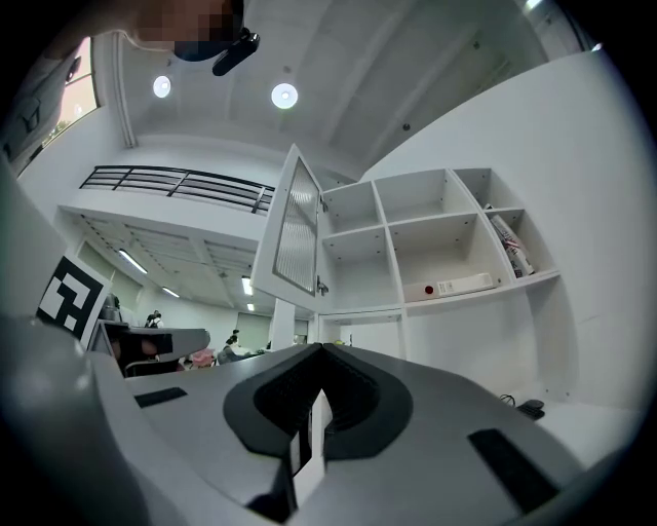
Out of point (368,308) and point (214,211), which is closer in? Point (368,308)
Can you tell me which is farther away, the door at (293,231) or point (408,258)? Point (408,258)
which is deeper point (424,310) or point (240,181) Point (240,181)
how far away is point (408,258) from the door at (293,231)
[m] 0.58m
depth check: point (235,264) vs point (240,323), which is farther Point (240,323)
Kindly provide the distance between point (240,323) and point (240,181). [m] 5.48m
